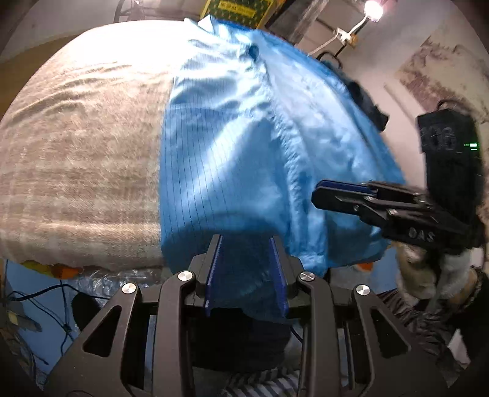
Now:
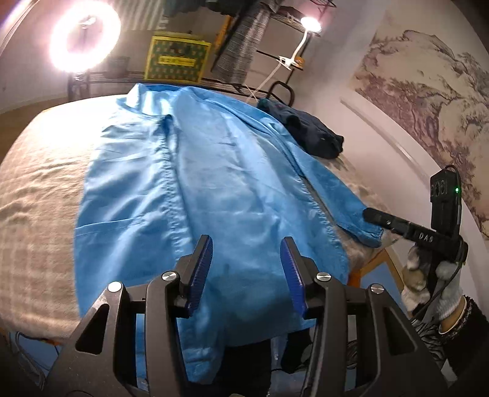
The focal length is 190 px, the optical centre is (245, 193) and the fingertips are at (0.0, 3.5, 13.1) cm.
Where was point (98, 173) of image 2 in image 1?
[192, 69]
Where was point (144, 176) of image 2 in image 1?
[239, 86]
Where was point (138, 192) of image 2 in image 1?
[237, 96]
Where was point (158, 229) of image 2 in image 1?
[267, 128]
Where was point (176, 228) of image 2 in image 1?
[286, 131]
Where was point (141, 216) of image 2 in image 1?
[249, 113]
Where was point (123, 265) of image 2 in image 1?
[238, 150]
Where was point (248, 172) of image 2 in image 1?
[325, 113]
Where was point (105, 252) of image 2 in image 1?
[211, 135]
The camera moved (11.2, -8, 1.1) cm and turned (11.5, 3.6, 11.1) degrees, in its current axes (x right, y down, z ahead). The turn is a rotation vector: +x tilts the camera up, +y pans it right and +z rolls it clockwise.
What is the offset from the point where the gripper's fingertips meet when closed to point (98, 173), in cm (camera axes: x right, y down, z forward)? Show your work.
In image 1: (192, 69)
Lens distortion: too large to triangulate
Estimated depth ≈ 23.4 cm
Right of the camera ≈ -23.3 cm
Down from the camera ≈ -3.0 cm
From the fingertips = (right, down, depth) - fingertips = (-23.3, -3.0, 23.4) - (0.0, 3.5, 13.1) = (-23.3, -6.5, 10.3) cm
Between the fingers? no
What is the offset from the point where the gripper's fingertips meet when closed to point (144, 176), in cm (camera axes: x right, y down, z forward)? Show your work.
In image 1: (239, 86)
Lens distortion: too large to triangulate
Estimated depth ≈ 27.3 cm
Right of the camera ≈ -16.2 cm
Down from the camera ≈ -2.7 cm
From the fingertips = (right, down, depth) - fingertips = (-16.2, -2.7, 27.3) - (0.0, 3.5, 13.1) = (-16.2, -6.2, 14.2) cm
Between the fingers? no
